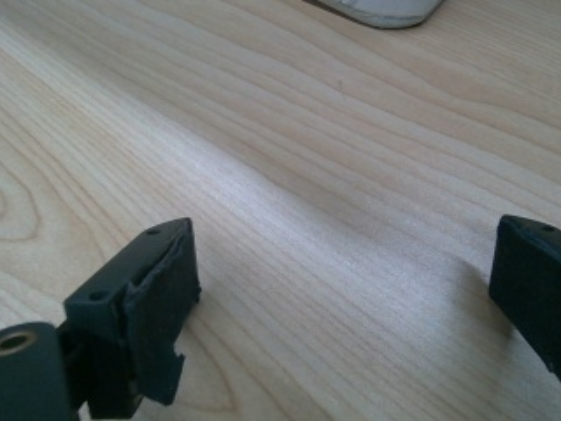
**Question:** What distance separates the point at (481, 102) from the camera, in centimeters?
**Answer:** approx. 13.0 cm

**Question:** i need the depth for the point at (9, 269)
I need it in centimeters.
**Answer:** approx. 11.4 cm

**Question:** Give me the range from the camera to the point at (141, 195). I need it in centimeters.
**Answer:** approx. 12.3 cm

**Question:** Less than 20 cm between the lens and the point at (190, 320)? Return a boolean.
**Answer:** true

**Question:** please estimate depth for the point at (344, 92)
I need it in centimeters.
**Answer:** approx. 13.7 cm

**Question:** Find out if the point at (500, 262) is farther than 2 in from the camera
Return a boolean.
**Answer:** true

